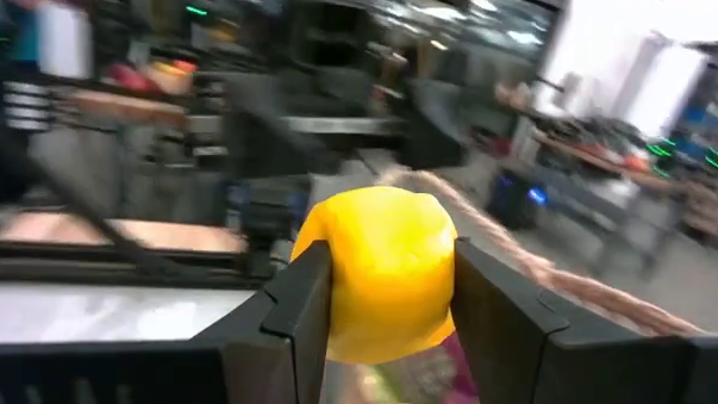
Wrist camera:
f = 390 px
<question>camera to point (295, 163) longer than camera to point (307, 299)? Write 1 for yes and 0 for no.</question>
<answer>1</answer>
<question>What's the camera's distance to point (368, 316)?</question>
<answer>9.5 cm</answer>
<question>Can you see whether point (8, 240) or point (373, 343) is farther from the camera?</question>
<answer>Point (8, 240)</answer>
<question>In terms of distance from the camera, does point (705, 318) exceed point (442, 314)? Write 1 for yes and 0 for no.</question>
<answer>1</answer>
